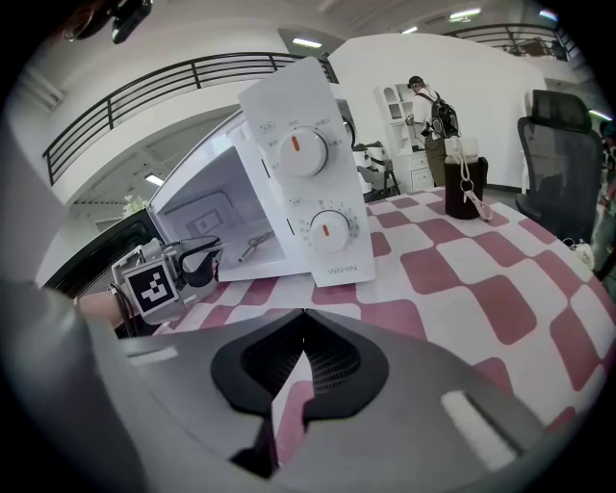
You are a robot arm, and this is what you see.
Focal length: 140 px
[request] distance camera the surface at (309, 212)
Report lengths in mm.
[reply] Maybe 142mm.
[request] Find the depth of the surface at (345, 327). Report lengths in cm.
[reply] Somewhere near 7.9cm.
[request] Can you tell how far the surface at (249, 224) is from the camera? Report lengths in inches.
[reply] Estimated at 20.0in.
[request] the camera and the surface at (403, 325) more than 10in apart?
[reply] no
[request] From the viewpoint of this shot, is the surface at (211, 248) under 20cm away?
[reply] no
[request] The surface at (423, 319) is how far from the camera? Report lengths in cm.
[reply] I'd say 11.9cm.
